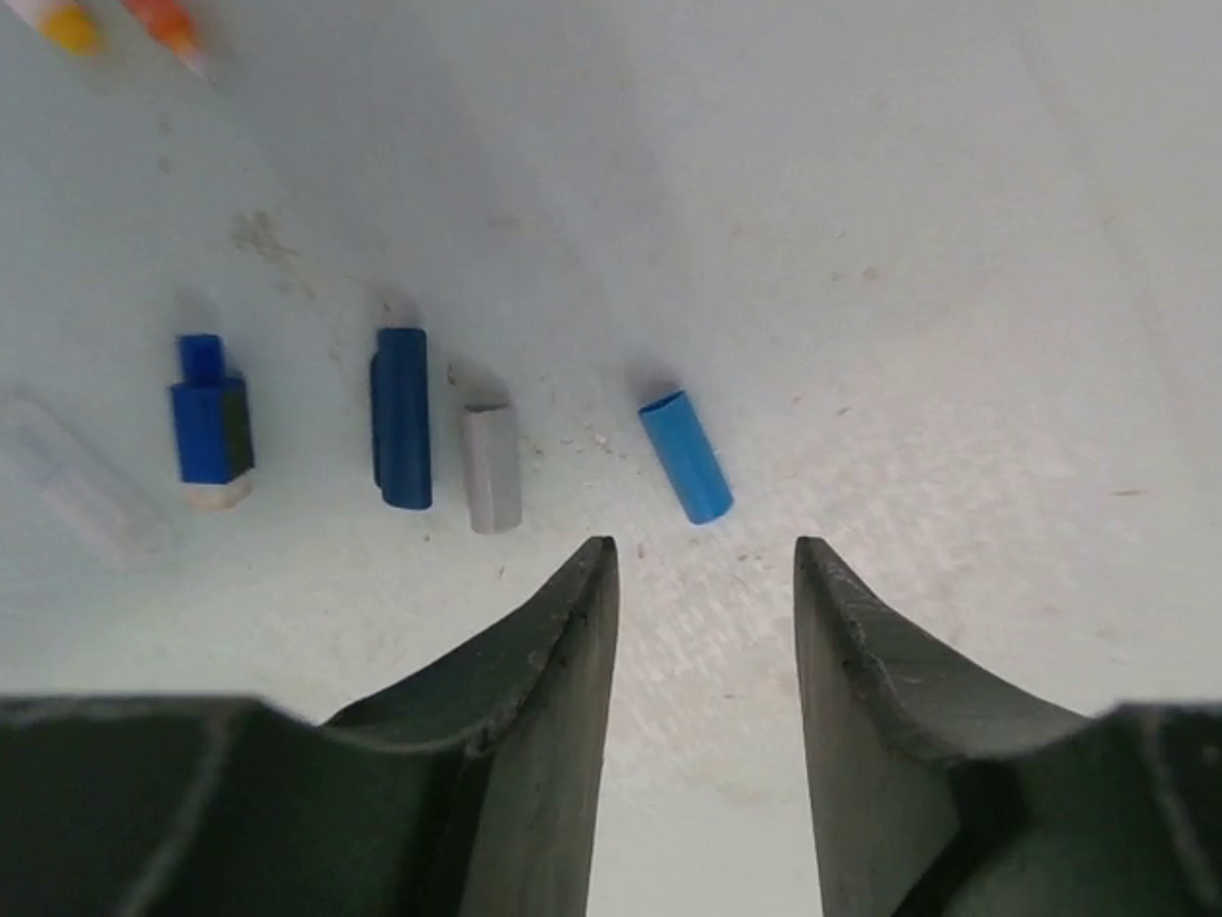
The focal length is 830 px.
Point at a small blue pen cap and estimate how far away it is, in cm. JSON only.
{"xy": [670, 423], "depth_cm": 19.4}
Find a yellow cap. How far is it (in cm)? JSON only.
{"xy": [74, 39], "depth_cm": 17.3}
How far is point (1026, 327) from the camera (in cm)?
19.6
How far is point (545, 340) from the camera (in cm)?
19.5
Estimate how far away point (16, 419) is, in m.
0.20
